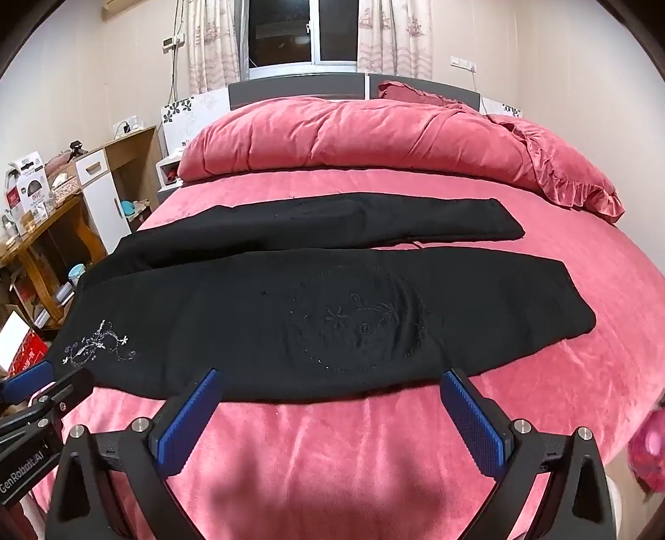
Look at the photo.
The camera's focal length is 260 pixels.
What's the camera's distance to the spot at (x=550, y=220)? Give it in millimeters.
487 mm
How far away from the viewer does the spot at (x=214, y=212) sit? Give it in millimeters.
416 mm
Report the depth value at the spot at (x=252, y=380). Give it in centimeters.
21.1 cm
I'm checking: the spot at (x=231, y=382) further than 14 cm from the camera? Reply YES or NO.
YES
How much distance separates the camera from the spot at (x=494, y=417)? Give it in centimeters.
6.7 cm
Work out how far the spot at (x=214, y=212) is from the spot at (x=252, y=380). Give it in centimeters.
31.6 cm
